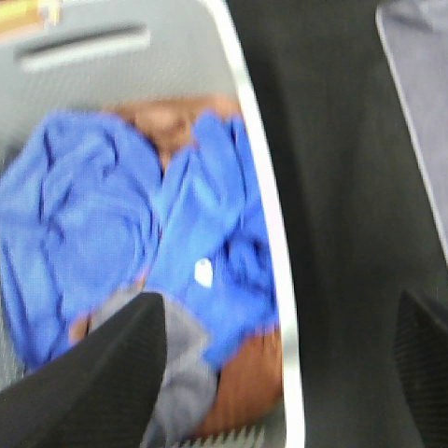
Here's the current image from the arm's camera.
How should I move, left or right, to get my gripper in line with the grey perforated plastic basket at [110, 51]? Confirmed: left.
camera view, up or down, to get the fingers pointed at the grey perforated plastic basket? Should be up.
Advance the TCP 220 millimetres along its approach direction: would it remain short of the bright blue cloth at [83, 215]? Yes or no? yes
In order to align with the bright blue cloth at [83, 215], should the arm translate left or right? Left, as far as I can tell.
